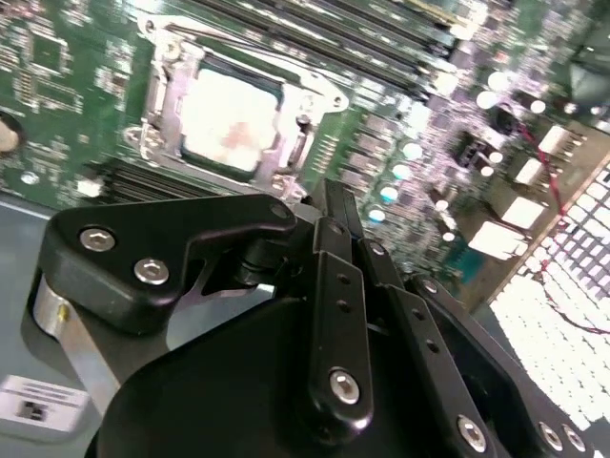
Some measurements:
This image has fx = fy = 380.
Seen from the camera, point (461,205) lies at a depth of 22 centimeters.
The cpu at pixel (229,124) sits 19 centimeters from the camera.
Comparing point (163,255) and the socket at pixel (154,94), the smaller distance from the camera belongs to point (163,255).
Measured from the camera, the motherboard at pixel (57,56) is 18 centimeters away.
Point (499,426) lies at roughly 9 centimeters from the camera.
From the viewpoint of this photo, point (306,323) is 8 centimeters away.
The distance from the camera to point (162,333) is 8 centimeters.
Comparing how far point (427,381) and point (511,23) are from the camera, the farther is point (511,23).
